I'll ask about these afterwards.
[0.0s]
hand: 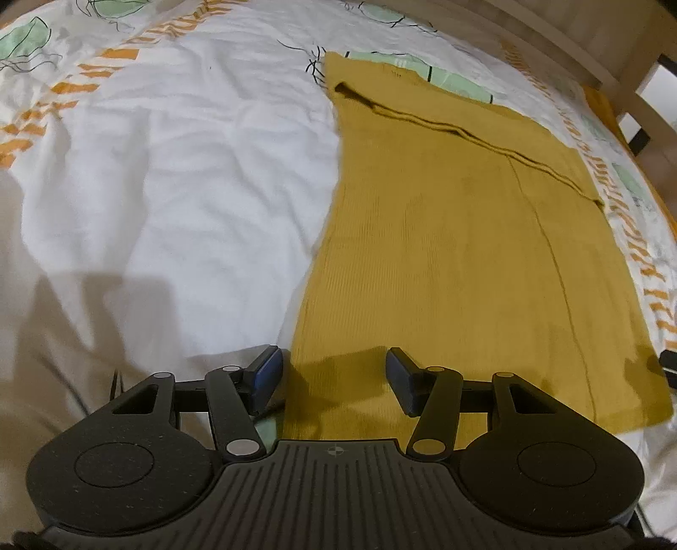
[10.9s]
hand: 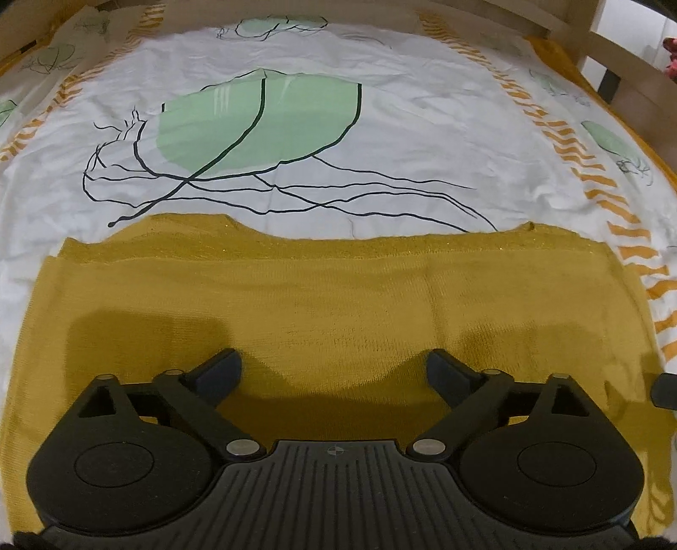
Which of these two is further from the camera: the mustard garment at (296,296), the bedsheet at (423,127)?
bedsheet
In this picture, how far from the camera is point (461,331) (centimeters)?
14.9
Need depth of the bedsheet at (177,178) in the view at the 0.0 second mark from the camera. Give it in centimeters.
19.0
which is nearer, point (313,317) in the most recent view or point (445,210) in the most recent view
point (313,317) in the most recent view
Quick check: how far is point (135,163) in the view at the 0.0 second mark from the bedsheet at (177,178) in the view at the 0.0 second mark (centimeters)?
4.1
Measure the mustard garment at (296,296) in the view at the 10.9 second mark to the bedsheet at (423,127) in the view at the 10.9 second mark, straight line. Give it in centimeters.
23.2
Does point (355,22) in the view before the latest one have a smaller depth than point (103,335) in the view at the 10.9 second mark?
No.
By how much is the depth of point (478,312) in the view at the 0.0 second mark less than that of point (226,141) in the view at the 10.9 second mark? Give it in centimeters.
7.2
